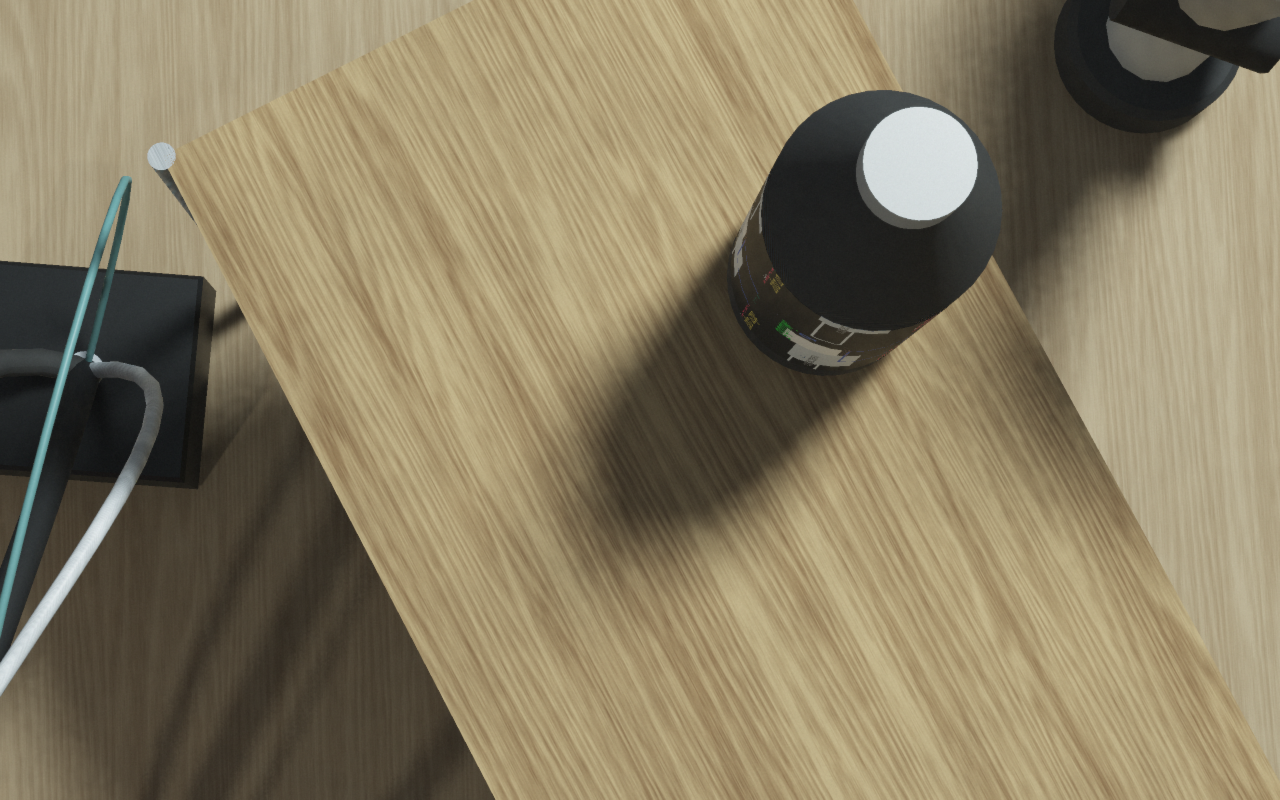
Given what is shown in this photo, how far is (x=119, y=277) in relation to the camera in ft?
3.404

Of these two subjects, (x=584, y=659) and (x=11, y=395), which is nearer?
(x=584, y=659)

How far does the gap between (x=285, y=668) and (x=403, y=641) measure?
56 mm

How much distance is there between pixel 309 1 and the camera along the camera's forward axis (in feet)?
3.623

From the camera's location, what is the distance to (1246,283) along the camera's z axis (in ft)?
3.654

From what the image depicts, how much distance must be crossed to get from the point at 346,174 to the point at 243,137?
0.122 feet

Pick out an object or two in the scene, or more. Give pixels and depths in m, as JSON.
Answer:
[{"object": "bottle", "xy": [863, 232], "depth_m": 0.624}]

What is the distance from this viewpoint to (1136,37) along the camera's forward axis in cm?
105.0

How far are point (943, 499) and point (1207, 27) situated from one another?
31.2 cm

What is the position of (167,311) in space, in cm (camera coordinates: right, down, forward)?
(-21.3, -4.0, 103.7)

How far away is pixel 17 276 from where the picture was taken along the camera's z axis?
1.035m

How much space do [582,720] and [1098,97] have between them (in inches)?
18.53

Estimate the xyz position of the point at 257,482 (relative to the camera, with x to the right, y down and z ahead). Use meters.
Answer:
(-0.179, 0.039, 1.079)

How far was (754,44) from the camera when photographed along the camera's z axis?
793 mm

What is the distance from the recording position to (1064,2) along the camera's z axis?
1124 mm

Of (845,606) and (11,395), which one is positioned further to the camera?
(11,395)

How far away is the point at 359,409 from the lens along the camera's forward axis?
30.44 inches

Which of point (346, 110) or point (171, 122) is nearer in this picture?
point (346, 110)
